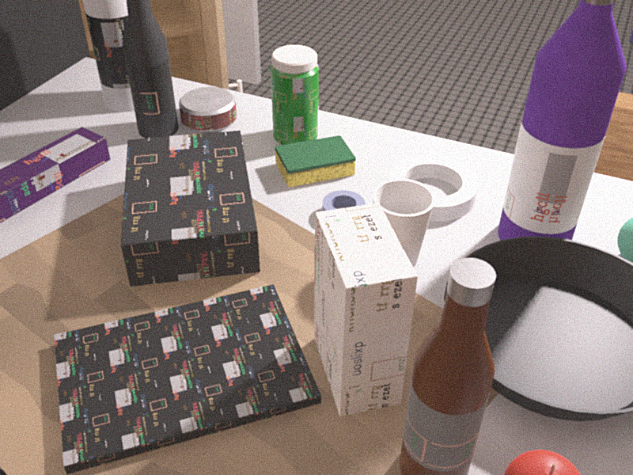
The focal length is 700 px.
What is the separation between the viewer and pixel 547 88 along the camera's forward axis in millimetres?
700

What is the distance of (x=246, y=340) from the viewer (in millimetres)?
708

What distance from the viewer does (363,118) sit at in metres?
2.49

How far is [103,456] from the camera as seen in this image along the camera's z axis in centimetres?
60.5

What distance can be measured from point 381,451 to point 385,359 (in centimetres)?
8.5

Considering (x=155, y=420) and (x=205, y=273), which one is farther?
(x=205, y=273)

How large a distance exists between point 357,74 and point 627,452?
2288mm

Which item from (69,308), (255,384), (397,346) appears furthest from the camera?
(69,308)

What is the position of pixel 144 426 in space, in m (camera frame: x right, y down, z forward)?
(-0.155, 0.170, 0.628)

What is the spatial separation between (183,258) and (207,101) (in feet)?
1.15

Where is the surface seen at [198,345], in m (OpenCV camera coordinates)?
(-0.119, 0.109, 0.702)

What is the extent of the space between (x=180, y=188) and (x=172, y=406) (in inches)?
11.07

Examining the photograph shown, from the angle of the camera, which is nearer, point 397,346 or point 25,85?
point 397,346

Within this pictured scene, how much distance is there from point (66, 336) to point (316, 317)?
258 millimetres

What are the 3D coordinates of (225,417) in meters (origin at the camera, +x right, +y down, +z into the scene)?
(-0.083, 0.164, 0.636)

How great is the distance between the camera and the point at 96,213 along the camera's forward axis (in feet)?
2.91

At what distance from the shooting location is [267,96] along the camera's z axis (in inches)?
102.89

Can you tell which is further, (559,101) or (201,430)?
(559,101)

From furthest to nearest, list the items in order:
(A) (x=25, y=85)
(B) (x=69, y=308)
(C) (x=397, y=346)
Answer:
(A) (x=25, y=85), (B) (x=69, y=308), (C) (x=397, y=346)

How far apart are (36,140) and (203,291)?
0.42 m

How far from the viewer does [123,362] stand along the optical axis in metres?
0.68

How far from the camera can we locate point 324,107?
8.372 feet

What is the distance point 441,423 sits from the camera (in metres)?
0.52
